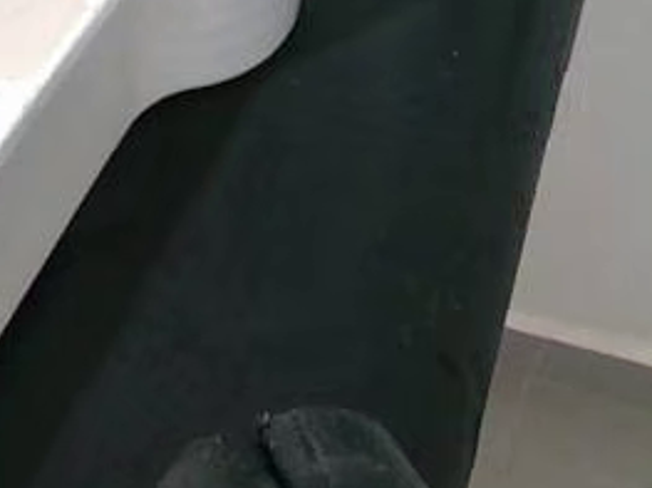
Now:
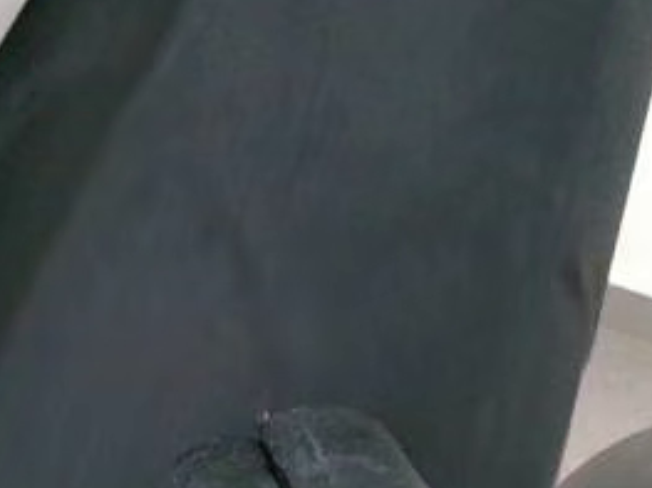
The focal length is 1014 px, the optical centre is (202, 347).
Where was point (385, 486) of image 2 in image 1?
on the gripper
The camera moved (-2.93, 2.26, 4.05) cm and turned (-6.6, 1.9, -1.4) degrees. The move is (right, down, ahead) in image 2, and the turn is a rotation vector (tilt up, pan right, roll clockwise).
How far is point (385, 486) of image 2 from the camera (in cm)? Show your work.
Same point in image 1: it moves with the camera, so can't triangulate
Estimated depth: about 7.5 cm
